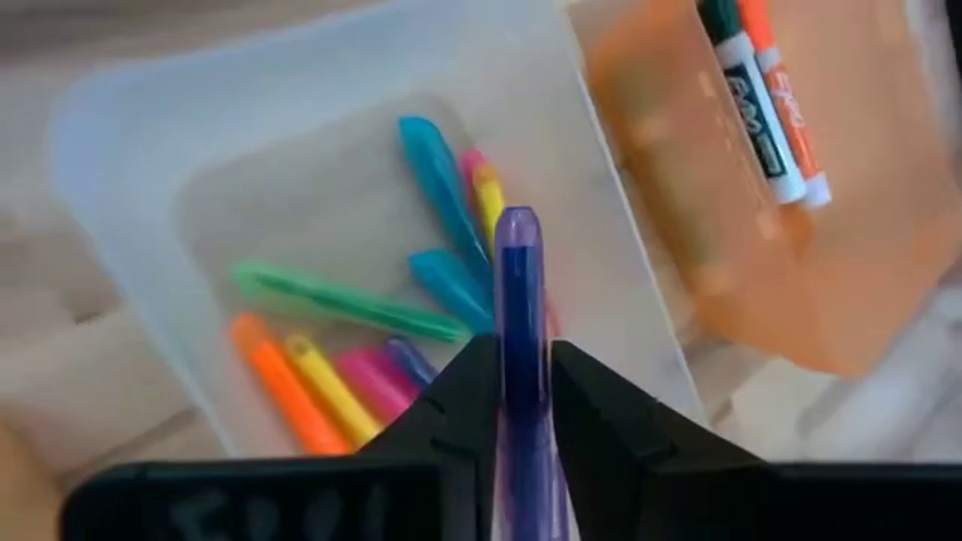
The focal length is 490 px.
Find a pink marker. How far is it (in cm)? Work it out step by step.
Position in the image: (382, 385)
Edge pixels: (359, 396), (392, 363)
Apparent size = sqrt((392 - 359)^2 + (396 - 363)^2) = 47 px
Actual size: about 1.7 cm
Depth = focal length * actual size / apparent size = 490 * 1.7 / 47 = 17.7 cm
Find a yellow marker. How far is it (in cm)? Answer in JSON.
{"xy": [363, 427], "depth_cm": 17.4}
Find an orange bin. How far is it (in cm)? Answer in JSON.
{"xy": [833, 287], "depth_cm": 25.4}
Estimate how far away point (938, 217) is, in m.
0.245
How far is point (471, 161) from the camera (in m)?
0.192
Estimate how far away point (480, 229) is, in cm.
19.3
